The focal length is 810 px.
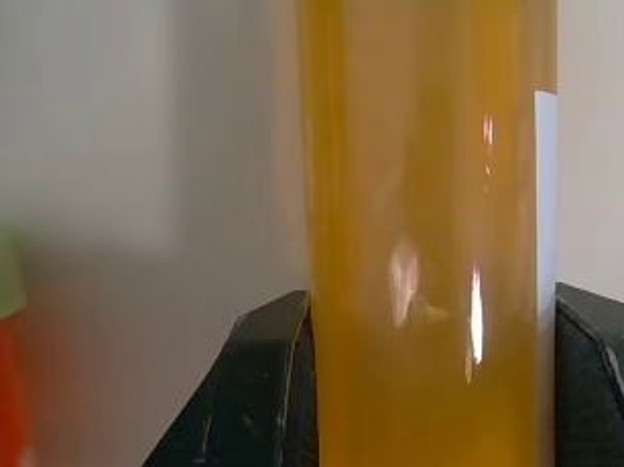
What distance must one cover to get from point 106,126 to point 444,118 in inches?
2.04

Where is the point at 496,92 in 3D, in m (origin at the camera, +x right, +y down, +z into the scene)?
(0.018, -0.014, 0.080)

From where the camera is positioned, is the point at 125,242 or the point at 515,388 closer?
the point at 515,388

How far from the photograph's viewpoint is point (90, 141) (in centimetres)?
11.2

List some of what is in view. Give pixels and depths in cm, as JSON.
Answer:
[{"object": "yellow tube", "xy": [423, 323], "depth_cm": 8.1}]

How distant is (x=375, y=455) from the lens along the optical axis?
84mm

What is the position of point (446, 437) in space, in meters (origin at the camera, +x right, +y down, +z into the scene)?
(0.014, 0.021, 0.081)

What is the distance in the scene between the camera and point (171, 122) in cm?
11.0

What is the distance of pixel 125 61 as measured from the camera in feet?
0.361

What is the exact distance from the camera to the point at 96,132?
4.39 inches

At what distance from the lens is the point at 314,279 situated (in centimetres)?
8.9

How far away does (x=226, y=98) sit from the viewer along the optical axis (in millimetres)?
109

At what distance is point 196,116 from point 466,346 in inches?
1.99

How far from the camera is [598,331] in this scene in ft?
0.257

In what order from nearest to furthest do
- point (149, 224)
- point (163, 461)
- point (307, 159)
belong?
point (163, 461), point (307, 159), point (149, 224)

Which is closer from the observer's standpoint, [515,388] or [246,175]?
[515,388]

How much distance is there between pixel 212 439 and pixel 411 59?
40 millimetres
